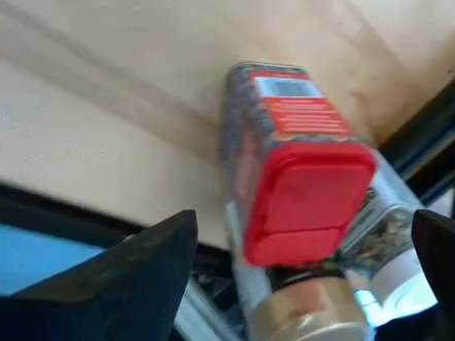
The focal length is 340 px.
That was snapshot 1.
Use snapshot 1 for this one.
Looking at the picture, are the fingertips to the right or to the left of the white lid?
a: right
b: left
b: left
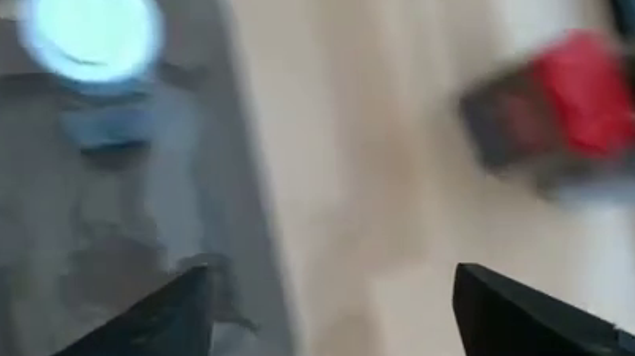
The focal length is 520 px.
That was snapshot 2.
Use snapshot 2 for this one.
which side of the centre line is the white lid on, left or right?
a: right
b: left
b: left
